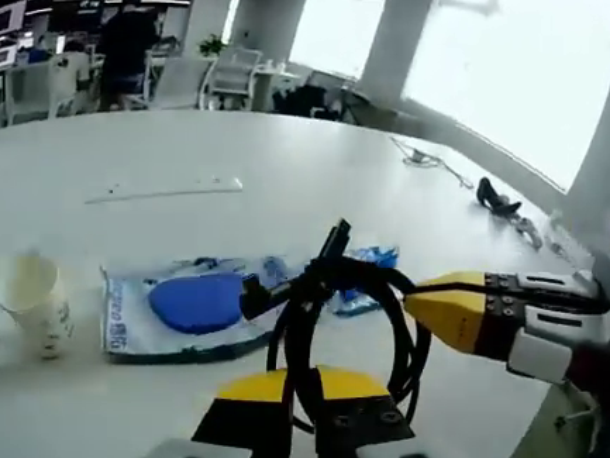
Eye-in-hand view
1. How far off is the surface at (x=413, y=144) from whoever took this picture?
1.35 m
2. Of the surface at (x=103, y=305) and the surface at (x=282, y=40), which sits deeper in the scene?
the surface at (x=282, y=40)
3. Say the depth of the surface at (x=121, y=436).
0.16 m
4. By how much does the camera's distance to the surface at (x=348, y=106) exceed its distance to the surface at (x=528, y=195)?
1.06 m
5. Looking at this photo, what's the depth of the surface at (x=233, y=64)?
2.78 m
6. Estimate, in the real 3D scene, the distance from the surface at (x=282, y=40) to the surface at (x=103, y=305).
4.99 m
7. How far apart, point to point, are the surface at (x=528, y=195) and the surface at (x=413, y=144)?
1.11 m
